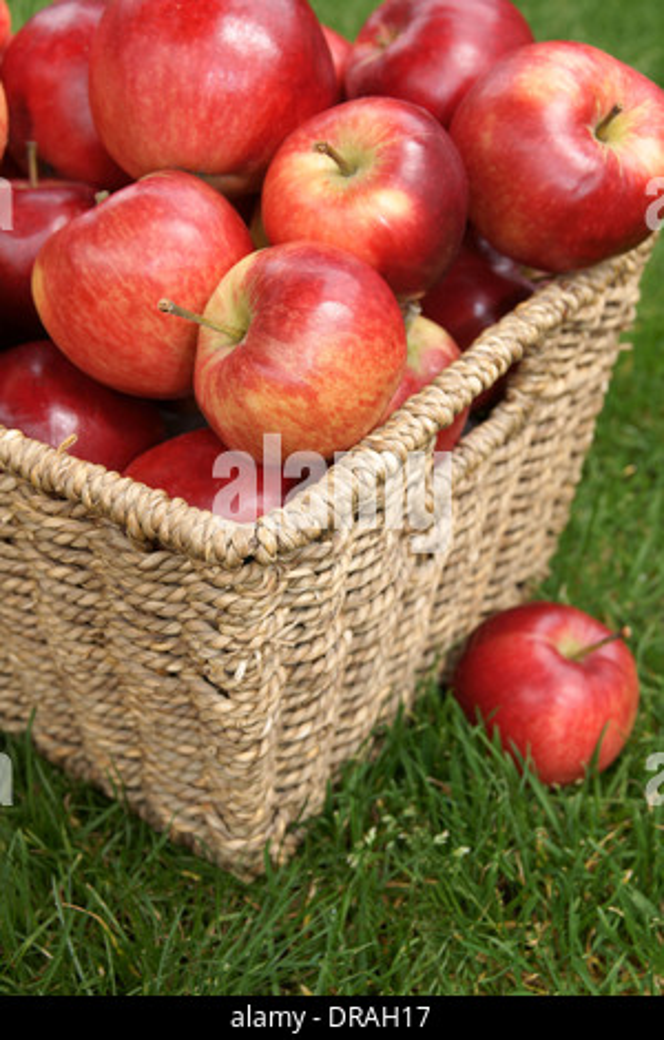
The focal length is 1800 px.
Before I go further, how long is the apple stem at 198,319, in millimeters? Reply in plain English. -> It comes to about 29 millimetres.
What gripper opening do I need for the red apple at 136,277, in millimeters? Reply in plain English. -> About 75 millimetres, judging by the image.
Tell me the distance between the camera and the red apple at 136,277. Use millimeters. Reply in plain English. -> Close to 595 millimetres.
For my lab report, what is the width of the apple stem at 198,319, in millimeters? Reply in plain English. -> I'd estimate 3 millimetres.
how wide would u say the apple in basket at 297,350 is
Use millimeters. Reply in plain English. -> The apple in basket at 297,350: about 73 millimetres.
